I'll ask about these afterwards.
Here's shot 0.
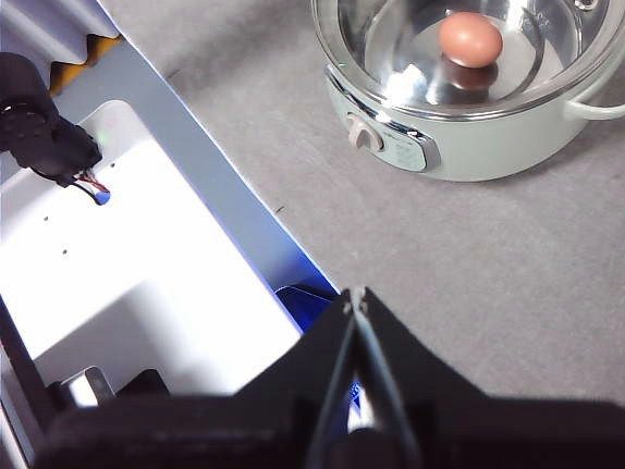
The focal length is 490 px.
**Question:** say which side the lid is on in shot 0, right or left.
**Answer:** Right

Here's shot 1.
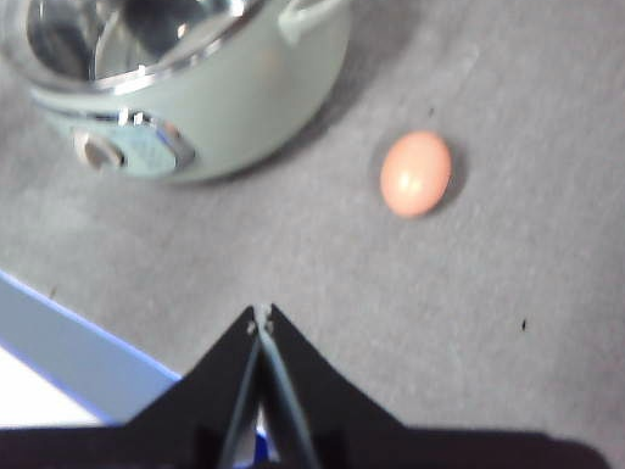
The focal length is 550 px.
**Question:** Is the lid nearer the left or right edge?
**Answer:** Left

